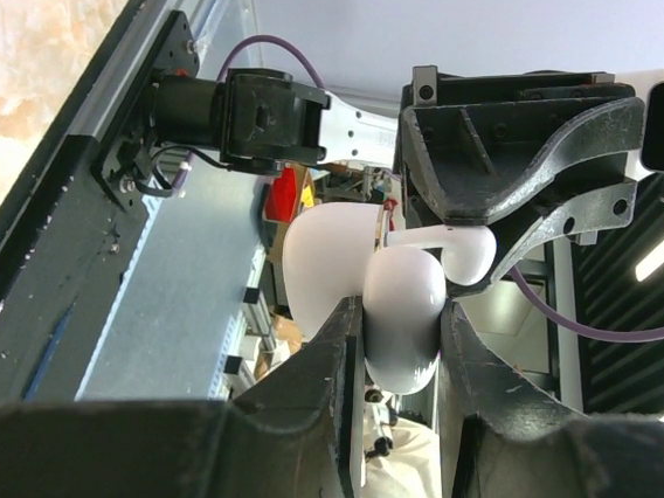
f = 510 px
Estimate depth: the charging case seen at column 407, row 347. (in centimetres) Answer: 13.0 centimetres.
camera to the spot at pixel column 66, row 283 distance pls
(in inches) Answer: 15.5 inches.
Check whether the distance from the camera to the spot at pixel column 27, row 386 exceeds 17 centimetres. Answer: Yes.
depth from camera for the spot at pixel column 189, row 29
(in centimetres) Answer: 52.1 centimetres.
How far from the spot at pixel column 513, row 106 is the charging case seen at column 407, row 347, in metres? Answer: 0.117 metres.
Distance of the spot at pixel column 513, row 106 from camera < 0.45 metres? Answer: Yes.
